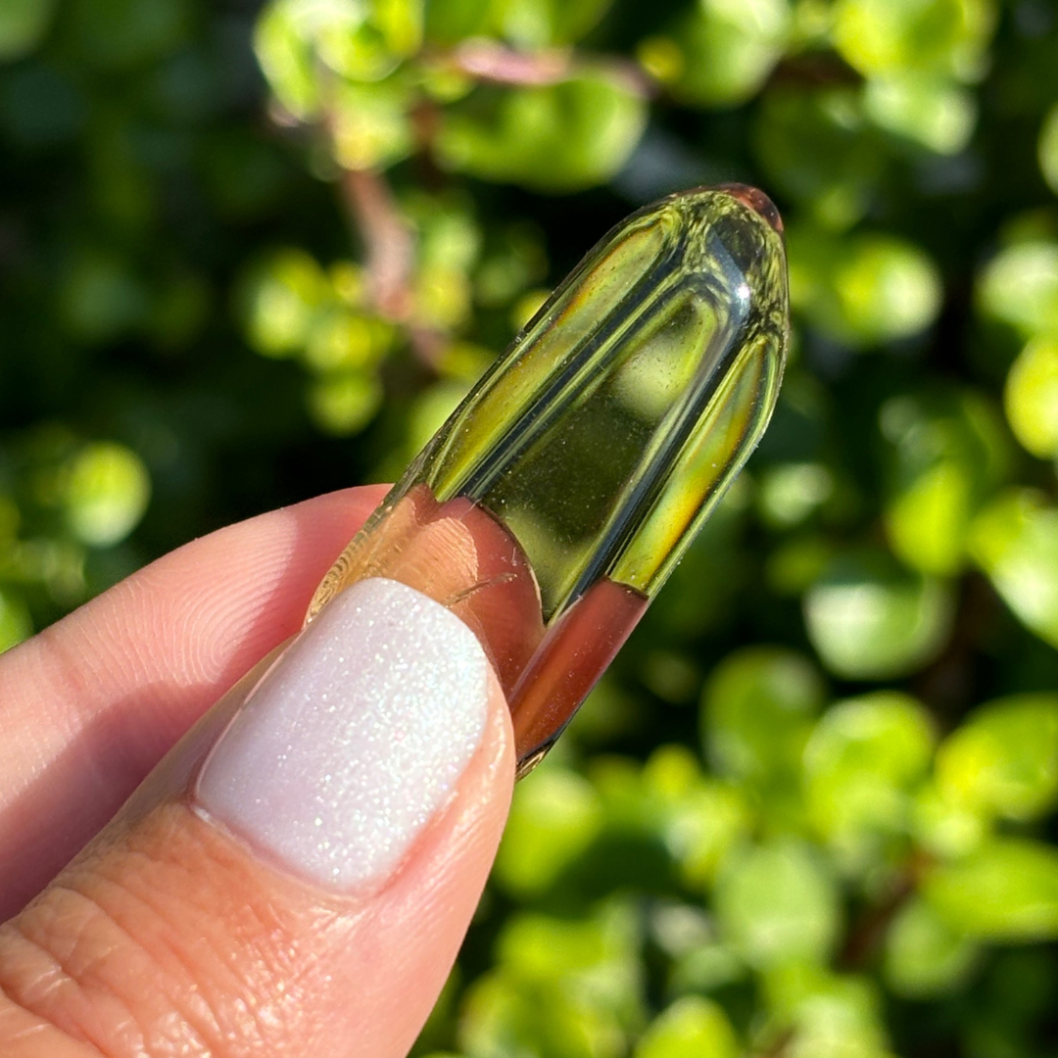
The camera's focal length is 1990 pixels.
The green leaf @ column 545, row 132 lies at roughly 15 cm from the camera.
The distance between the lens and the translucent gemstone is 11 cm.
